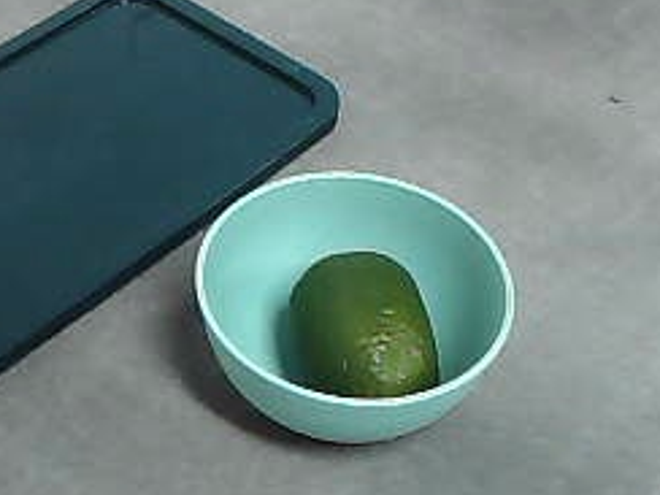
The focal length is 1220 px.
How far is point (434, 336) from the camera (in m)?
0.472
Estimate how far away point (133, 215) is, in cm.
56.1
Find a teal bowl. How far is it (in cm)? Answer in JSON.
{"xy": [258, 247], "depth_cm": 50.4}
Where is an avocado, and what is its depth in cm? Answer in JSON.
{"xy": [361, 323], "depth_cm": 46.1}
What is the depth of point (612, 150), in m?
0.601
